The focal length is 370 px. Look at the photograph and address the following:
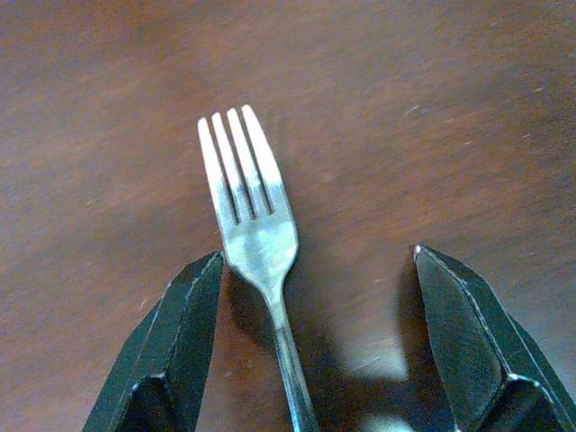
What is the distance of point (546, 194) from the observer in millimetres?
114

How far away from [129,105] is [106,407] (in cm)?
12.5

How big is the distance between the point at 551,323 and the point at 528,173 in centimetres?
4.7

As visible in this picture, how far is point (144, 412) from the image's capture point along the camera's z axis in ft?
0.211

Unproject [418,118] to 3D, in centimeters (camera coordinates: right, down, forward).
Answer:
(4.5, -3.4, 13.1)

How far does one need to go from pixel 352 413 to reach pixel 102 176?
11.8 cm

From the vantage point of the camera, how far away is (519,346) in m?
0.069

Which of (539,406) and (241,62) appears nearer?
(539,406)

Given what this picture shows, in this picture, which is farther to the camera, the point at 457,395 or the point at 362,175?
the point at 362,175

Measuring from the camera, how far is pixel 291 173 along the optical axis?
128mm

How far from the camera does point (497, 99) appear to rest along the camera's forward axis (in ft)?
0.423

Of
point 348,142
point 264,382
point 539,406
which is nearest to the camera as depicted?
point 539,406

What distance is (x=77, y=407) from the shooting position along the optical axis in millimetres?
105

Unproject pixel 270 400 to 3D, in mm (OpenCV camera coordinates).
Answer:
(-6, 51, 100)

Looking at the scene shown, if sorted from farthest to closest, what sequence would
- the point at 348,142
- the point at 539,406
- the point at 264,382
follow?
the point at 348,142 > the point at 264,382 > the point at 539,406

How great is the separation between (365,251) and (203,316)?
5.3 cm

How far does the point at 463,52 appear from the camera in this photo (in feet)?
0.455

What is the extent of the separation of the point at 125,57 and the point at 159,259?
0.329 feet

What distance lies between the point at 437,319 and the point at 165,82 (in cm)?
13.7

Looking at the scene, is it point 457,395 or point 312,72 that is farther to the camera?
point 312,72

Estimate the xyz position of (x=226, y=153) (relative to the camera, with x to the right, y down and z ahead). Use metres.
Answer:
(-0.024, -0.022, 0.131)

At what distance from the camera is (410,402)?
97 mm

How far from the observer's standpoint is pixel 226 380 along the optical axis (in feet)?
0.340
